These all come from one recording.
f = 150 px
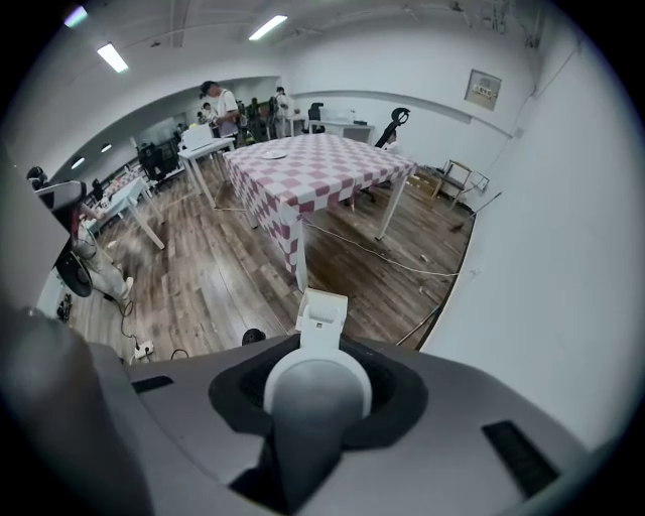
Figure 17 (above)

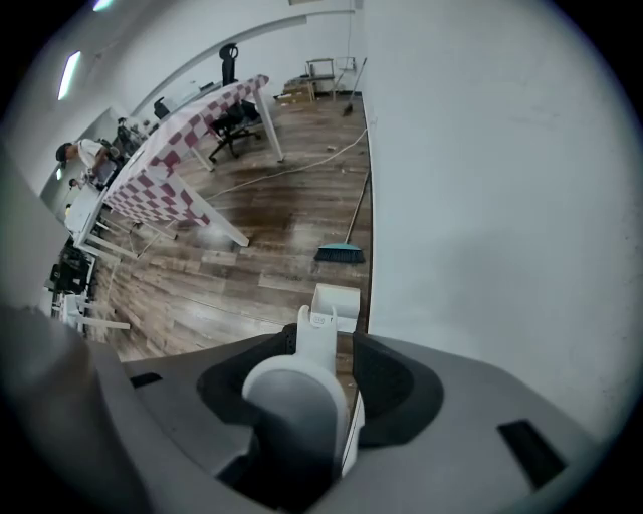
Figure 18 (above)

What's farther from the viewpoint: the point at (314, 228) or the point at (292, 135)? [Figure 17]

The point at (292, 135).

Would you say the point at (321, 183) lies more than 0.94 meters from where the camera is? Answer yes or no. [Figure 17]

No.

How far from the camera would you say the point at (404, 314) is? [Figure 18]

0.37 meters.

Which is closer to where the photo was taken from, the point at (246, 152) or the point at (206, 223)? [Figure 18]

The point at (206, 223).

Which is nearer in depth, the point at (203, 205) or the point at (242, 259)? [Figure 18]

The point at (203, 205).

